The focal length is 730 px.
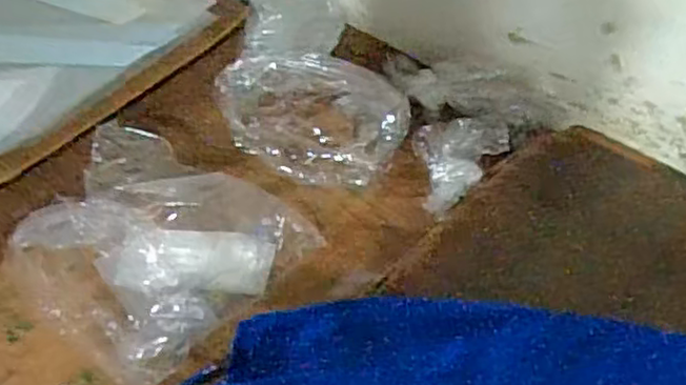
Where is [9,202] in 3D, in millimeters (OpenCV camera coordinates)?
(-332, 10, 724)

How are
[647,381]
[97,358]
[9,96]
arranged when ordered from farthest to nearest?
1. [9,96]
2. [97,358]
3. [647,381]

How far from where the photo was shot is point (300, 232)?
27.54 inches

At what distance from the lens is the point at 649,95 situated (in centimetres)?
68.2

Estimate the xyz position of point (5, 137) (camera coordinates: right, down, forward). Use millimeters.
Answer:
(-348, -57, 749)

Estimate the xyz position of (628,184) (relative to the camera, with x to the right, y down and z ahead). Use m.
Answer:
(0.276, -0.008, 0.700)

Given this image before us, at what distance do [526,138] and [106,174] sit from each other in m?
0.408

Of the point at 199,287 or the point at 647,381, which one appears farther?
the point at 199,287

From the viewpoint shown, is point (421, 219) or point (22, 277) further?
point (421, 219)

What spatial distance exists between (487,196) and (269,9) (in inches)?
12.74

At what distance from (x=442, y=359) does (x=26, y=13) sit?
2.338 ft

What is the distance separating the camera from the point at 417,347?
612 millimetres

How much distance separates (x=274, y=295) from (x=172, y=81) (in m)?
0.278

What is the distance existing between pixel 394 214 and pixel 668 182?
0.264 m

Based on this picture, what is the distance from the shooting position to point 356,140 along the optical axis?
74.9cm

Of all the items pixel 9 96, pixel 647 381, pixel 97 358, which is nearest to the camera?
pixel 647 381

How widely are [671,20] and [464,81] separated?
0.741 feet

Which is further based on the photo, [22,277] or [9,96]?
[9,96]

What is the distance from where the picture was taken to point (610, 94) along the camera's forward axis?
0.708m

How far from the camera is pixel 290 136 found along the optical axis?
2.493ft

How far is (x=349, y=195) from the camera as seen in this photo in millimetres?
735

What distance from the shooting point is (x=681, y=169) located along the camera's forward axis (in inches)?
27.95

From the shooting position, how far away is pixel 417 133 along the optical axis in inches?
29.57
